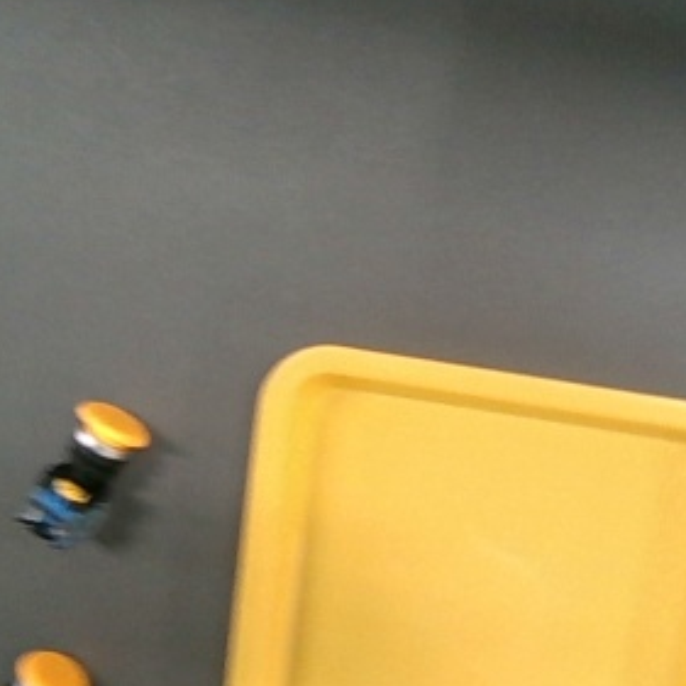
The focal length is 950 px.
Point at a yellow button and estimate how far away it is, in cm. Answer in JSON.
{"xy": [118, 428], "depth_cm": 51.8}
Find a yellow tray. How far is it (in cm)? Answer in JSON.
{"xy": [499, 567], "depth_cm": 52.6}
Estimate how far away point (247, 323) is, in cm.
52.4
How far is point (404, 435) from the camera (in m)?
0.520
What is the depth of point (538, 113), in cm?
48.9
